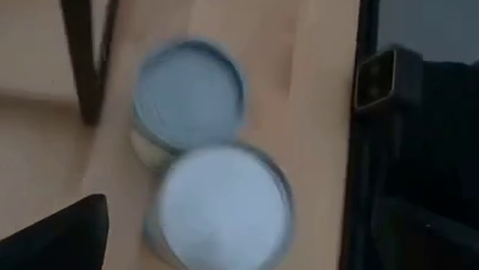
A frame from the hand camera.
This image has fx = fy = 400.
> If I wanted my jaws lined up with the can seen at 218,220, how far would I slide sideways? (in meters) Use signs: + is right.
-0.007
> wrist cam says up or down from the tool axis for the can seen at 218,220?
down
